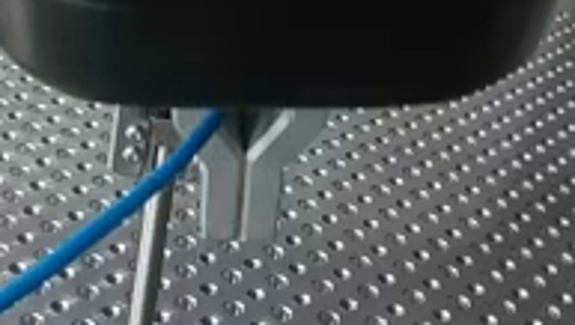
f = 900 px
Question: How far is the spot at [287, 323] from me, looking through this camera? Report lengths in m.
Answer: 0.370

Question: How far is the spot at [344, 129] from me, looking through this camera? Report lengths in m.
Answer: 0.512

Question: How far is the thin post at [141, 296] from me, looking through this camera? Report lengths in m.
Answer: 0.281

